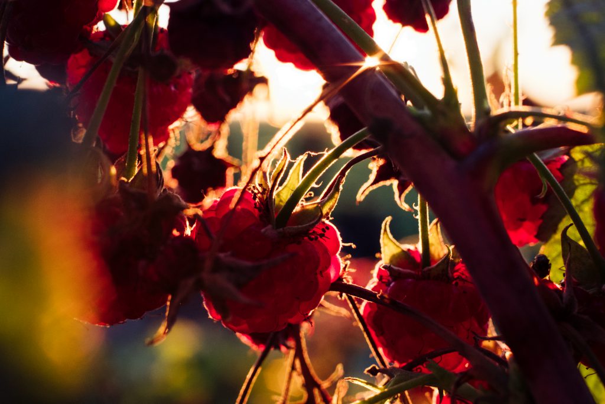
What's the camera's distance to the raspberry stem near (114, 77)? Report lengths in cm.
11.3 cm.
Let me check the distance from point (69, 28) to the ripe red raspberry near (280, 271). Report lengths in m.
0.045 m.
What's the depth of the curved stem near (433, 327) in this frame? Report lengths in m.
0.108 m.
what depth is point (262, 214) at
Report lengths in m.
0.132 m.
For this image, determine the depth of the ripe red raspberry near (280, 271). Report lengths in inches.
5.0 in.
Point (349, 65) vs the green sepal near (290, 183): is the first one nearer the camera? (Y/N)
Y.
